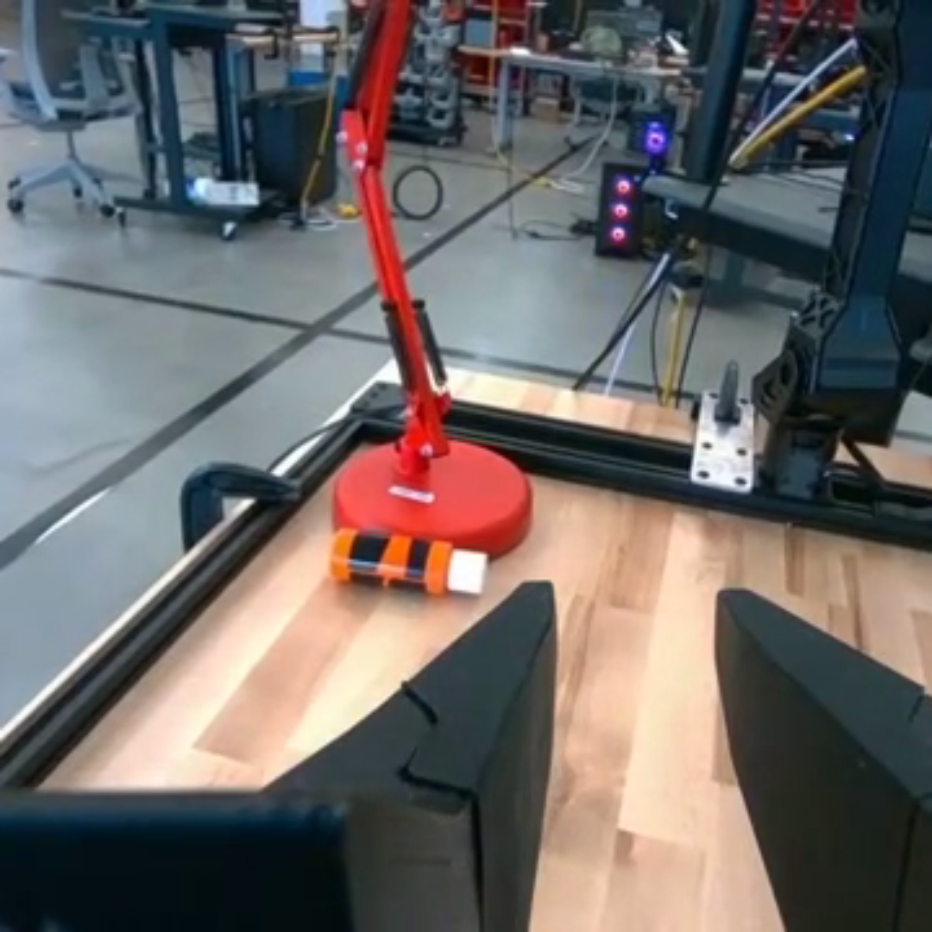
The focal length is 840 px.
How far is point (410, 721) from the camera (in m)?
0.069
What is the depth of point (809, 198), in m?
1.103
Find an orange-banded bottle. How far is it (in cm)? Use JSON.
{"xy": [394, 560], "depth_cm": 53.9}
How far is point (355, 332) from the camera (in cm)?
306.1
